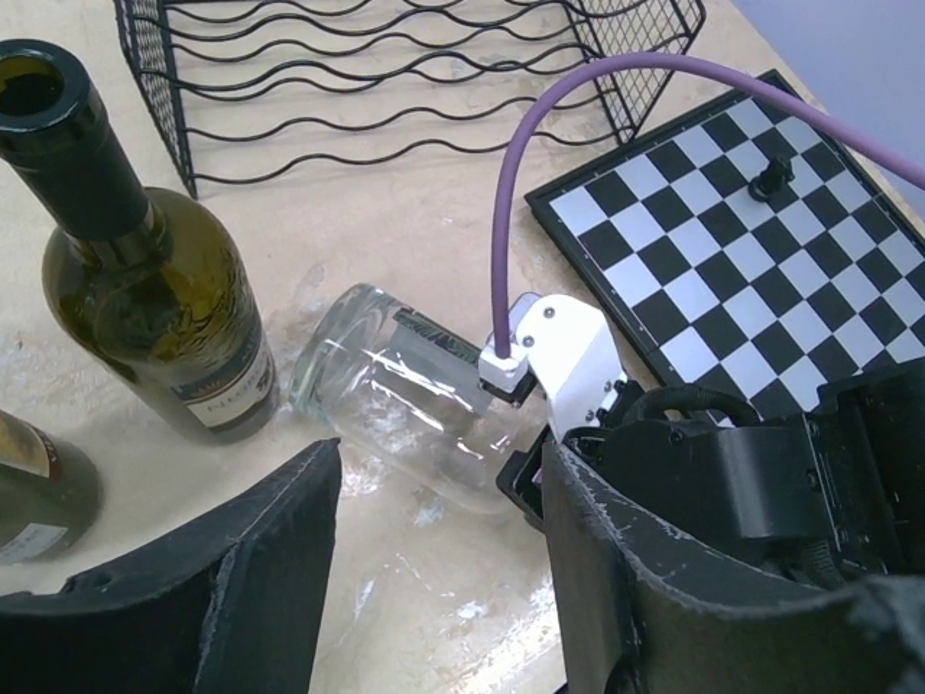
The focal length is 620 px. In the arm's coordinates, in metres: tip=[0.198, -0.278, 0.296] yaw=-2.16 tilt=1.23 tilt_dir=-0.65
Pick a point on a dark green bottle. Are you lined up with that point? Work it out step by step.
Dark green bottle: pixel (151, 302)
Spot straight below the gripper: (377, 550)
Gap right in the image ≈ -0.099 m
Gap up in the image ≈ 0.070 m
Image right, in the arm's axes = (cos(yaw), sin(yaw)) = (cos(-2.16), sin(-2.16)) = (-0.556, -0.831)
Image up, in the arm's axes = (-sin(yaw), cos(yaw)) = (0.831, -0.556)
Move = gap right * image right + gap up * image up = -0.099 * (-0.556, -0.831) + 0.070 * (0.831, -0.556) = (0.113, 0.043) m
Goal = tip + move = (0.198, -0.278) + (0.113, 0.043) = (0.311, -0.235) m
Distance to move = sqrt(0.113^2 + 0.043^2) = 0.121 m
Lined up (within 0.02 m)? 0.121 >= 0.02, so no
